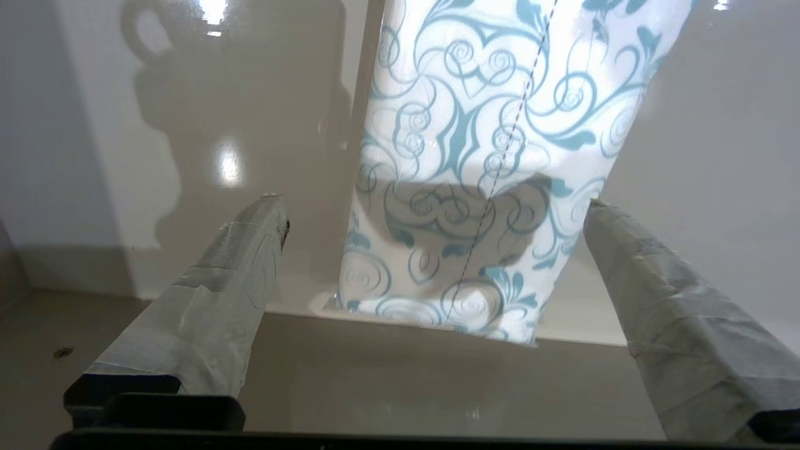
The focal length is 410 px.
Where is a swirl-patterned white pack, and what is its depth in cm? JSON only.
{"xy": [512, 79], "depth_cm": 13.2}
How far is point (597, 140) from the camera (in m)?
0.143
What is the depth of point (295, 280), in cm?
22.8
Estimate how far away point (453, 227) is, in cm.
16.1
